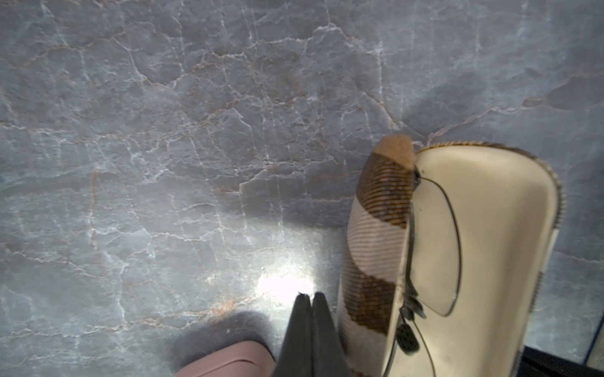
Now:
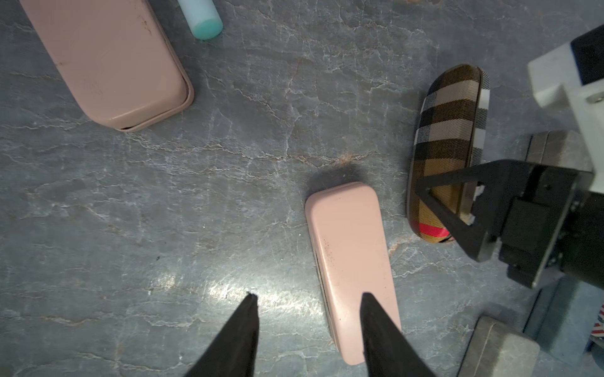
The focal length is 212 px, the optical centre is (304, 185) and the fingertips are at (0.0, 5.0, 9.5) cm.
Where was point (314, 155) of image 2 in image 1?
[169, 314]
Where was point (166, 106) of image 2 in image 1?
out of view
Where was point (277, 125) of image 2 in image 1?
[96, 286]
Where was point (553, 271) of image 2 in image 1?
out of view
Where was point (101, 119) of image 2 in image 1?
out of view
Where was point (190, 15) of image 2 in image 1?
out of view
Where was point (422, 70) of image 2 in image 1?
[347, 113]
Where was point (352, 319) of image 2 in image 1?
out of view
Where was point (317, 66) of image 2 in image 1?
[127, 178]
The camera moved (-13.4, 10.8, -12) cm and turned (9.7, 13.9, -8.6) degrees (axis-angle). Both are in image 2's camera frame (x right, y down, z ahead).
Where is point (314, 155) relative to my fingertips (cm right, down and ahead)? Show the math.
Match in image 1: (169, 314)
Lens distortion: small
With the camera's turn undone = (169, 314) rotated by (-9.7, -13.9, 8.6) degrees = (20, 377)
Disparity in x = 20 − 314 = -294 px
Pixels from centre = 20 − 304 = -284 px
Depth = (focal length × move right − pixels from centre × move ahead) ÷ disparity = (212 × (-13.4) − (-284) × (-12)) ÷ (-294) = (-2840.8 − 3408) ÷ (-294) = -6248.8 ÷ (-294) = 21.3 cm
Right of the camera ≈ 1.0 cm
Down from the camera ≈ -2.8 cm
Offset = (right, down, depth) − fingertips = (1.0, -2.8, 21.3) − (0.0, 5.0, 9.5) = (1.0, -7.8, 11.8) cm
Between the fingers? no
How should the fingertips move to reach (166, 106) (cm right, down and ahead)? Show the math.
Match in image 1: out of view, so can't triangulate
Depth by eye ≈ 16.0 cm
Right of the camera ≈ -10.4 cm
Down from the camera ≈ -5.6 cm
Offset = (right, down, depth) − fingertips = (-10.4, -5.6, 16.0) − (0.0, 5.0, 9.5) = (-10.4, -10.6, 6.5) cm
Between the fingers? no
